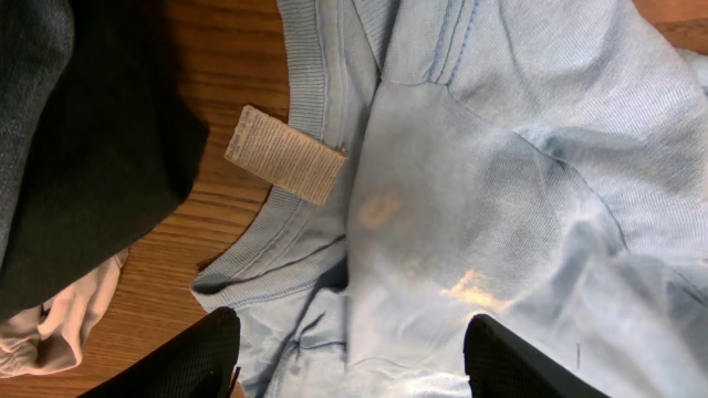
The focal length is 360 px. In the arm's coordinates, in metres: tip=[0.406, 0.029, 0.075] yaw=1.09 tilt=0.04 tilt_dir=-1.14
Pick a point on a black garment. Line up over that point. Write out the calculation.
Black garment: at (118, 139)
Where the gripper would land: (358, 196)
Gap right in the image ≈ -0.082 m
Gap up in the image ≈ 0.034 m
Image right, in the arm's axes = (cos(yaw), sin(yaw)) = (cos(1.09), sin(1.09)) = (0.462, 0.887)
Image up, in the arm's axes = (-sin(yaw), cos(yaw)) = (-0.887, 0.462)
Move = gap right · image right + gap up · image up = -0.082 · (0.462, 0.887) + 0.034 · (-0.887, 0.462) = (-0.068, -0.057) m
Goal = tip + move = (0.406, 0.029) + (-0.068, -0.057) = (0.338, -0.028) m
Distance to move = √((-0.068)² + (-0.057)²) = 0.089 m
Lined up to begin with (within 0.02 m)? 0.089 ≥ 0.02, so no
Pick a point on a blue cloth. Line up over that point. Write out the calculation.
Blue cloth: at (520, 106)
Where the gripper would land: (358, 196)
Gap right in the image ≈ 0.064 m
Gap up in the image ≈ 0.041 m
Image right, in the arm's axes = (cos(yaw), sin(yaw)) = (cos(1.09), sin(1.09)) = (0.462, 0.887)
Image up, in the arm's axes = (-sin(yaw), cos(yaw)) = (-0.887, 0.462)
Move = gap right · image right + gap up · image up = 0.064 · (0.462, 0.887) + 0.041 · (-0.887, 0.462) = (-0.007, 0.076) m
Goal = tip + move = (0.406, 0.029) + (-0.007, 0.076) = (0.399, 0.105) m
Distance to move = √((-0.007)² + 0.076²) = 0.076 m
Lined up to begin with (within 0.02 m)? 0.076 ≥ 0.02, so no
